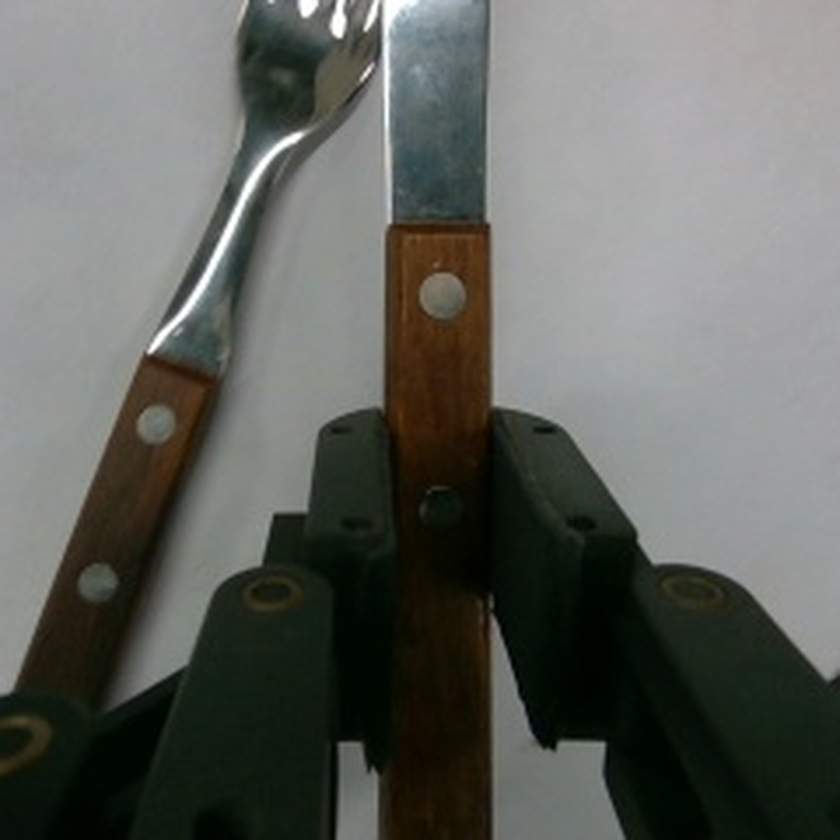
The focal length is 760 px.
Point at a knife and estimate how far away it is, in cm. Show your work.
Pixel: (439, 330)
Edge pixels: (386, 420), (488, 420)
Size in the image = 488 − 386 = 102 px
Real size ≈ 1.2 cm
Depth = focal length × real size / size in the image = 760 × 1.2 / 102 = 8.9 cm
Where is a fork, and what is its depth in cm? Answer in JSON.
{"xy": [194, 330], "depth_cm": 12.8}
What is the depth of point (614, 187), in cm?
13.6
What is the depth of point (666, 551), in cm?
13.8
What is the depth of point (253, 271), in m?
0.130
